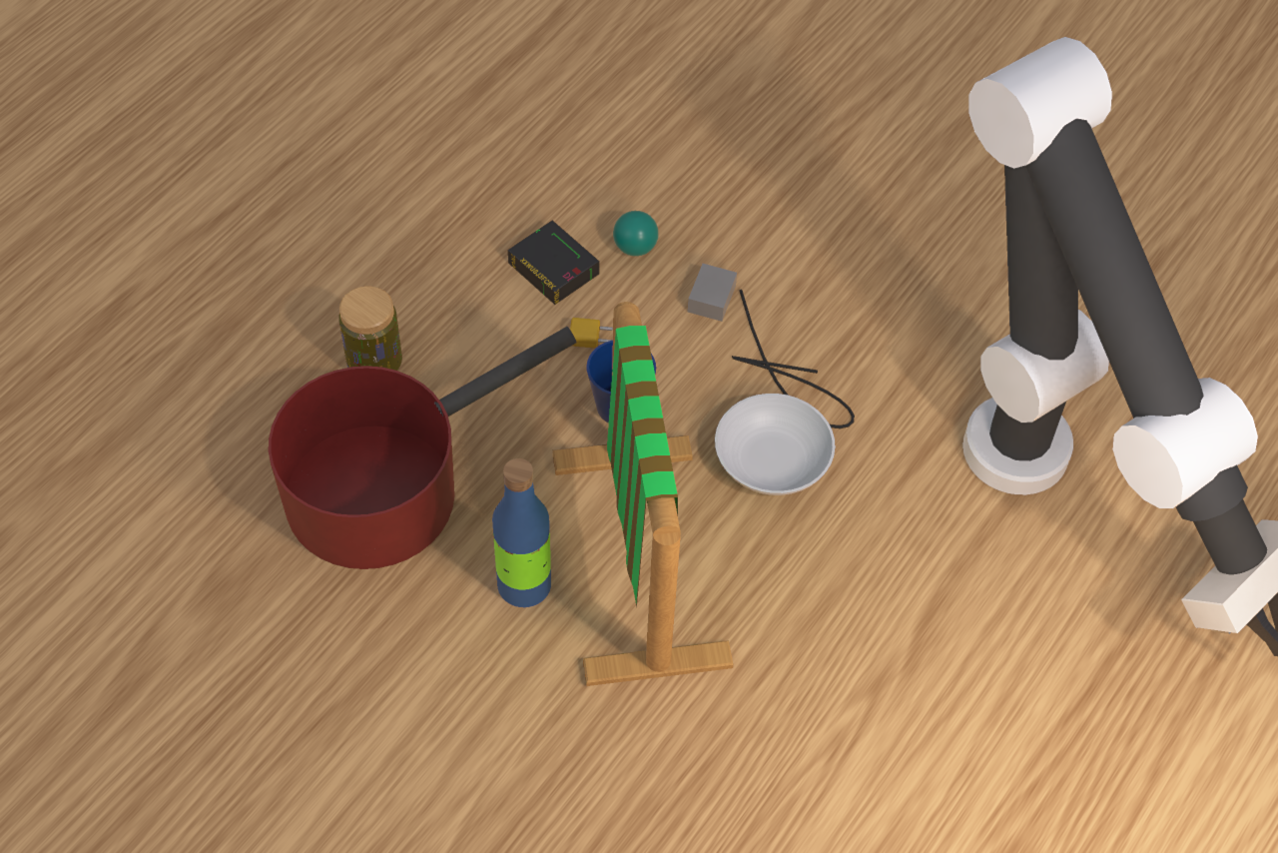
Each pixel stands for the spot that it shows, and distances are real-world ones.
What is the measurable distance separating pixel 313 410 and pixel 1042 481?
2.745ft

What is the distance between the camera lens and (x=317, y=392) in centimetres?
217.0

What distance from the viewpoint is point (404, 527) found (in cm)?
210.1

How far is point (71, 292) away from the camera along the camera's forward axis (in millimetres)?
2361

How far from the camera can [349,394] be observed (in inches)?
86.56

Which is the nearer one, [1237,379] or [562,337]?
[562,337]

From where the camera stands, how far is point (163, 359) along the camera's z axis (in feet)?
7.57

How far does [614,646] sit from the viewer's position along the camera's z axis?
210.3cm

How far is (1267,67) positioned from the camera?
8.613 feet

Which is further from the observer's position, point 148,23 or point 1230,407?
point 148,23

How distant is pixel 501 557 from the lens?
2055mm

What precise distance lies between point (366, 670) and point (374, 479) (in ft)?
0.80

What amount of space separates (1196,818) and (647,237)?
0.93m

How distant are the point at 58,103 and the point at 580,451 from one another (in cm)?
88.7

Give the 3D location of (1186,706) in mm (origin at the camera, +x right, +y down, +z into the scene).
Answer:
(590, 302, 2077)

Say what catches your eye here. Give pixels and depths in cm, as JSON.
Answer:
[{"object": "bowl", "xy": [775, 443], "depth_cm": 225.3}, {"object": "block", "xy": [712, 292], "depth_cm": 235.0}]

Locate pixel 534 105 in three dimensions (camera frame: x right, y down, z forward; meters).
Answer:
(-0.138, -0.426, 2.555)

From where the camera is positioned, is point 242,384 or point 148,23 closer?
point 242,384
